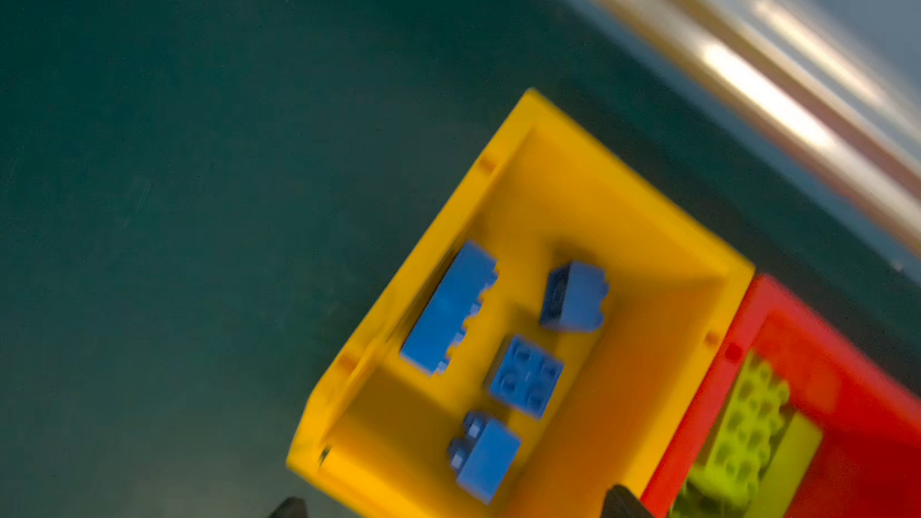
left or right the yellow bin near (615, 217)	right
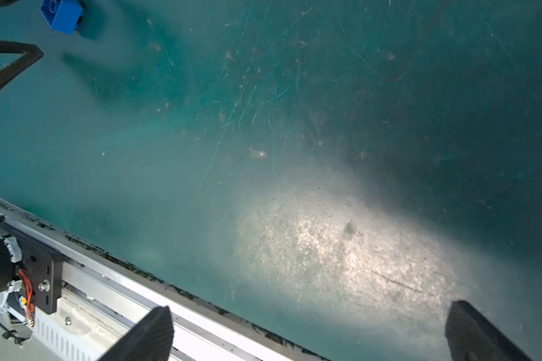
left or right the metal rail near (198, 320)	left
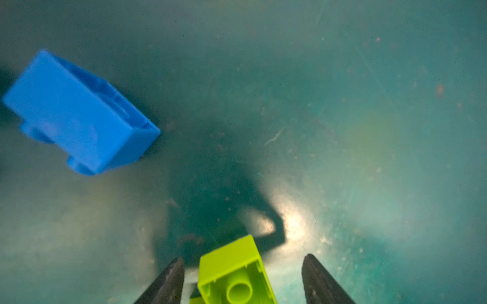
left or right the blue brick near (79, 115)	left
